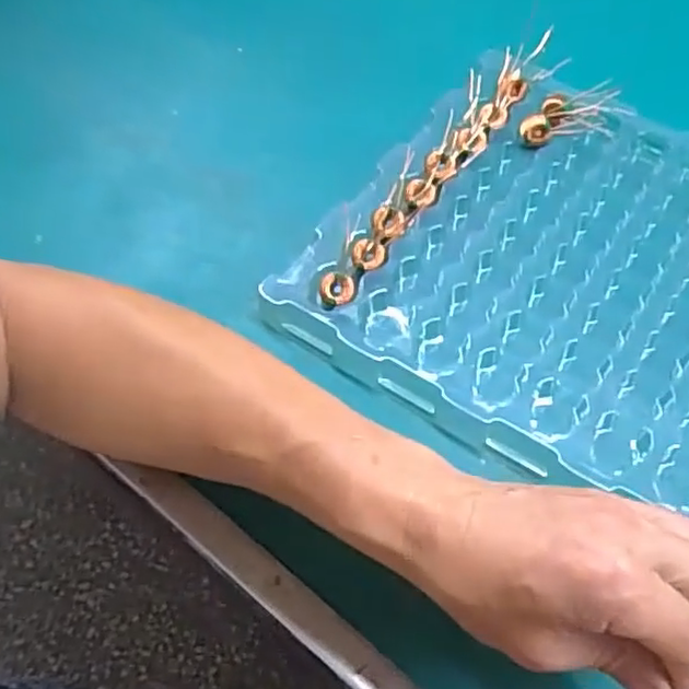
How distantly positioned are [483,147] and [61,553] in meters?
0.902

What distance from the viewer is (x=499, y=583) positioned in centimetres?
26.3

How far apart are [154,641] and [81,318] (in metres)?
0.811

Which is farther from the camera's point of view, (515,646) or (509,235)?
(509,235)

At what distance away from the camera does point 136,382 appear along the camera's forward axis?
0.332m

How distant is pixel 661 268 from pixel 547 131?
0.134 metres

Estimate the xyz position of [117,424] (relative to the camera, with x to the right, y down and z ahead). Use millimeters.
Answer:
(-106, 38, 348)

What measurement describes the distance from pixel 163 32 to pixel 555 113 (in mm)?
355

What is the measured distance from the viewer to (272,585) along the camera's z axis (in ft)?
1.137

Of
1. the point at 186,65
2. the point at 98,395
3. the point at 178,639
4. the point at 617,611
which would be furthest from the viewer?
the point at 178,639

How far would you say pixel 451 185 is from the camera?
470mm

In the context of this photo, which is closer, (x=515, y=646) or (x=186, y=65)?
(x=515, y=646)

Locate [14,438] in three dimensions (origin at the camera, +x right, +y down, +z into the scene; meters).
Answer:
(-0.520, 0.150, 1.185)

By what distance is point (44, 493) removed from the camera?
3.729ft

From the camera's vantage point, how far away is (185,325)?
0.351 meters

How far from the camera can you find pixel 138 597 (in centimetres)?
104.9

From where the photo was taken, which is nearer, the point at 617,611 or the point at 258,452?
the point at 617,611

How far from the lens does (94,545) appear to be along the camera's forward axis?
1.089 metres

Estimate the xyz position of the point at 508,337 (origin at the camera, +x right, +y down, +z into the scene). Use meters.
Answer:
(0.098, -0.004, 0.416)

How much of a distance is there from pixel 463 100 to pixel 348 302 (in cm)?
19.6

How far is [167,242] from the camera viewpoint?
0.482 m

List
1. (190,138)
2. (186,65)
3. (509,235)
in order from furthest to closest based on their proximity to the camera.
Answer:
1. (186,65)
2. (190,138)
3. (509,235)

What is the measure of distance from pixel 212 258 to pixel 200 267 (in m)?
0.011
